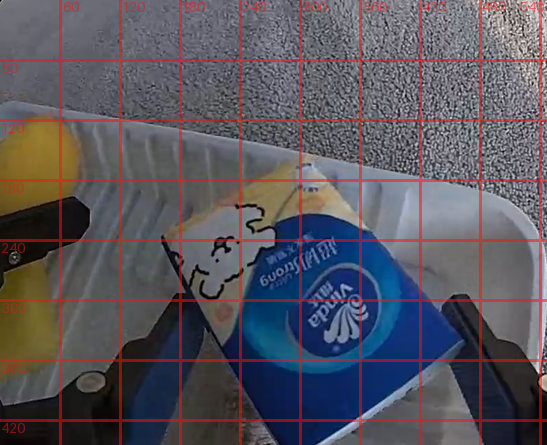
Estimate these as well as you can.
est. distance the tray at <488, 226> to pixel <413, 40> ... 5 inches
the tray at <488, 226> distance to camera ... 5 inches
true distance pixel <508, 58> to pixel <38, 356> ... 11 inches
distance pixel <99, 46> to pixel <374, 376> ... 10 inches
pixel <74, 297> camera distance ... 6 inches
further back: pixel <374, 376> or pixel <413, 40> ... Pixel <413, 40>
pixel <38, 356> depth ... 6 inches
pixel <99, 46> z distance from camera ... 10 inches
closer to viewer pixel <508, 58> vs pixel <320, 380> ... Pixel <320, 380>
